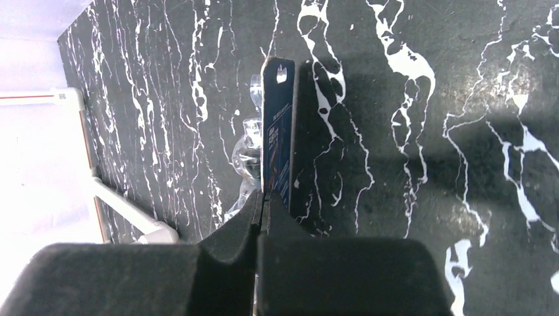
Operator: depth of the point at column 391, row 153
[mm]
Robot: 178 mm
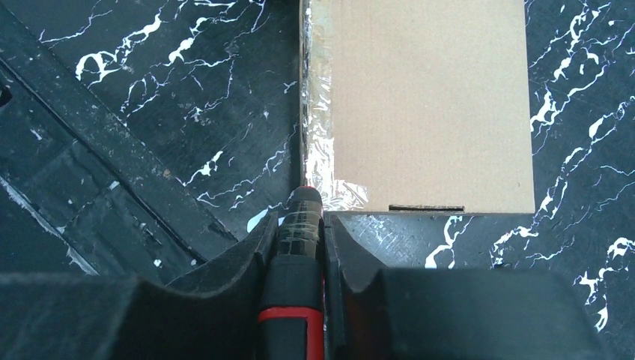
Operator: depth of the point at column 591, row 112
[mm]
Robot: 340 mm
